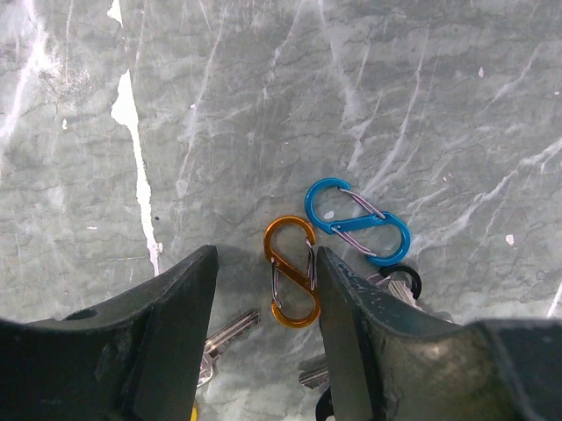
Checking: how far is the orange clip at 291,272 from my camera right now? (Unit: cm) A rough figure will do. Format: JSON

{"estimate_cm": 15}

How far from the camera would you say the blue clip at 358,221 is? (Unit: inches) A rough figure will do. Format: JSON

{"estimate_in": 6}

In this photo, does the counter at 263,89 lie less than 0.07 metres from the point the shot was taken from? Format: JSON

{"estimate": false}

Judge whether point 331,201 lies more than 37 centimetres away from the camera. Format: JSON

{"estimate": false}

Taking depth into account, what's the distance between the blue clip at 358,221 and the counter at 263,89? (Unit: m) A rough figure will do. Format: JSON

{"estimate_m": 0.07}

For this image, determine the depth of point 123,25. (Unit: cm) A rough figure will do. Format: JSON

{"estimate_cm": 14}

